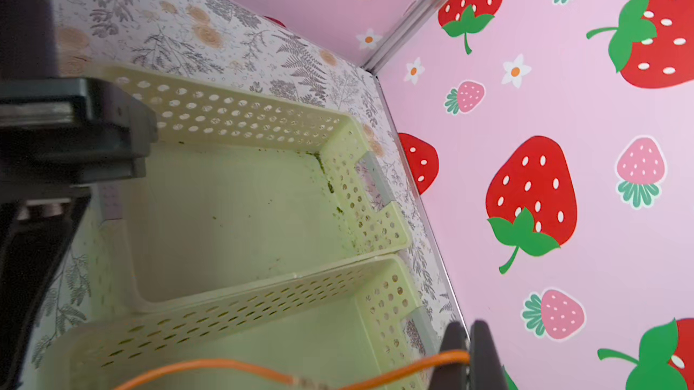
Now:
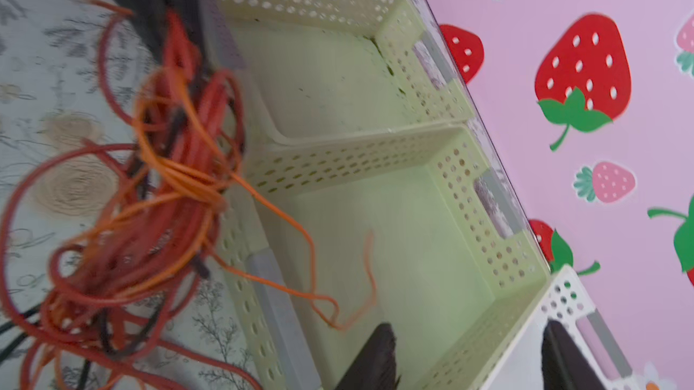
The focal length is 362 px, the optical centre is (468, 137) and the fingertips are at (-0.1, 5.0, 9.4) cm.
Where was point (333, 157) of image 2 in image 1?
[219, 312]
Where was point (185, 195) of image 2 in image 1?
out of view
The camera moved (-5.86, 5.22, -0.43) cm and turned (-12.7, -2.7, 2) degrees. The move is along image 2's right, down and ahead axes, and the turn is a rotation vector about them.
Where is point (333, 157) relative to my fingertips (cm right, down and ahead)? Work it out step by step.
In image 1: (219, 312)
Lens distortion: small
With the camera's turn undone = (219, 312) rotated by (12.7, 2.7, -2) degrees = (265, 225)
Shift in x = 265 − 333 = -68 px
Pixels from centre = 265 − 468 = -203 px
Depth = (focal length × move right − pixels from centre × move ahead) / shift = (362 × (-5.86) − (-203) × (-0.43)) / (-68) = (-2121.32 − 87.29) / (-68) = -2208.61 / (-68) = 32.5 cm
Right of the camera = (x − centre x) × depth / focal length = (333 − 468) × 32.5 / 362 = -12.1 cm
Down from the camera = (y − centre y) × depth / focal length = (157 − 137) × 32.5 / 362 = 1.8 cm
From the fingertips = (right, down, depth) − fingertips = (-12.1, 1.8, 32.5) − (-0.1, 5.0, 9.4) = (-12.0, -3.2, 23.1) cm
If I closed now, would that point be between the fingertips? no
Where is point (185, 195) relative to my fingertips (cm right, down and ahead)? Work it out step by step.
In image 1: out of view, so can't triangulate
Depth by eye ≈ 11.6 cm
Right of the camera ≈ -9.1 cm
Down from the camera ≈ 1.7 cm
From the fingertips = (right, down, depth) − fingertips = (-9.1, 1.7, 11.6) − (-0.1, 5.0, 9.4) = (-9.0, -3.3, 2.2) cm
If I closed now, would that point be between the fingertips? no
